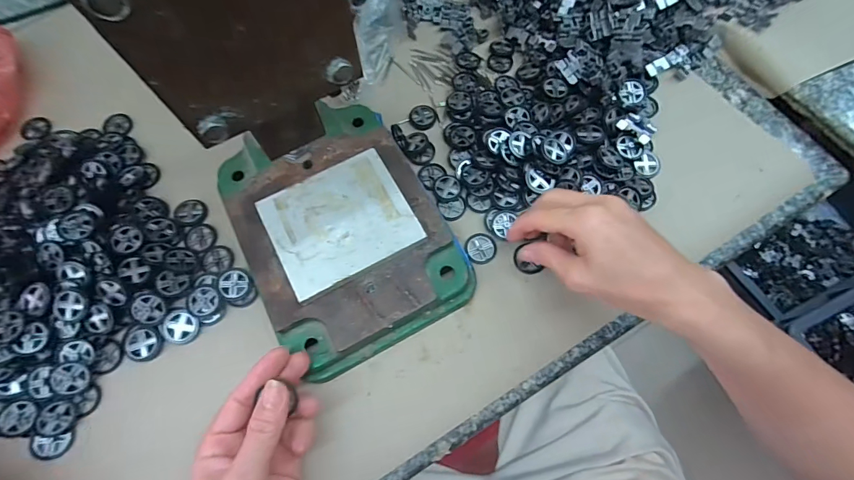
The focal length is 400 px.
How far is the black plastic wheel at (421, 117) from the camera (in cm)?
41.3
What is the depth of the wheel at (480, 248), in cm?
35.4
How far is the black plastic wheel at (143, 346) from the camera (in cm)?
32.4
